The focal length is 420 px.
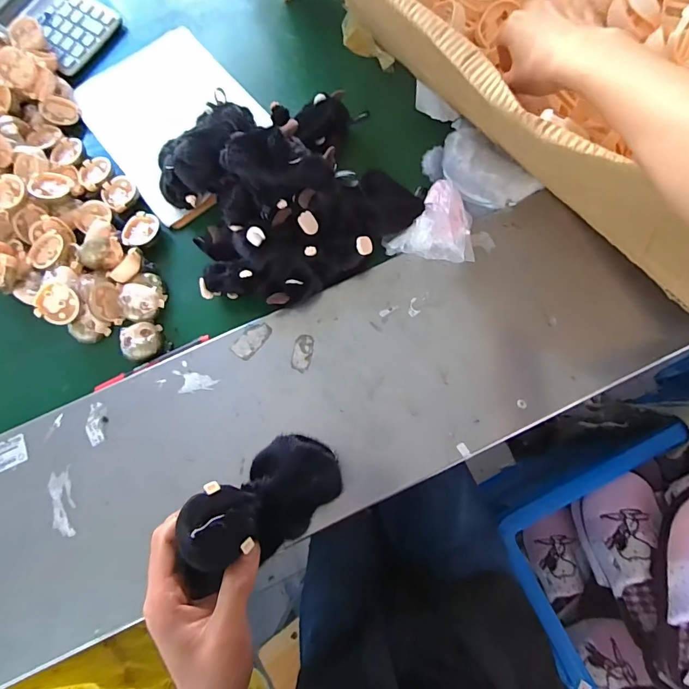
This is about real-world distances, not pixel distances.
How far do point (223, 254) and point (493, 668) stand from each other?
55.3 cm

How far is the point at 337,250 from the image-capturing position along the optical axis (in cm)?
49.1

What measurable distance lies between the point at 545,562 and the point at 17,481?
79.4 centimetres

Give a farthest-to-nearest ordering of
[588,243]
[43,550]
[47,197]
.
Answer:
[47,197] → [588,243] → [43,550]

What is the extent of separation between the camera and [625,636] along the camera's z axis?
0.646m

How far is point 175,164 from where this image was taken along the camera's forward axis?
0.507 m

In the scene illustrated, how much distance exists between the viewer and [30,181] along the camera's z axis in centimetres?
55.6

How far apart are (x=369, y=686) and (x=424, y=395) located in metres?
0.298

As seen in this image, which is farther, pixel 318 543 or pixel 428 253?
pixel 318 543

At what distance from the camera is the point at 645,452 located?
596 millimetres

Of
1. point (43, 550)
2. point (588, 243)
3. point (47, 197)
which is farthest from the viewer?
point (47, 197)

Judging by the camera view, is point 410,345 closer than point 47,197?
Yes

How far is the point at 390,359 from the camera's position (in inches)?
18.50

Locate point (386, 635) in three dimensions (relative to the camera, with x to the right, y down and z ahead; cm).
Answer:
(4.5, 30.8, 44.8)

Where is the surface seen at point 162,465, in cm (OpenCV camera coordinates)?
(-19.5, 12.9, 45.4)

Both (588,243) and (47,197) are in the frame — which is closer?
(588,243)

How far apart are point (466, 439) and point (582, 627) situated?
513mm

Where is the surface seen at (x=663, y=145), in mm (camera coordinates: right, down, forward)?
(207, -129, 274)

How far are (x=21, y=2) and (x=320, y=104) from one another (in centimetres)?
54.6

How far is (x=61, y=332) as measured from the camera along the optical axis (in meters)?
0.512

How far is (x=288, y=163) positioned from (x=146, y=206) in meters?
0.237

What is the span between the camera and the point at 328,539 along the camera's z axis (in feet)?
1.894

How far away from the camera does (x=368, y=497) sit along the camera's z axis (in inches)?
17.06
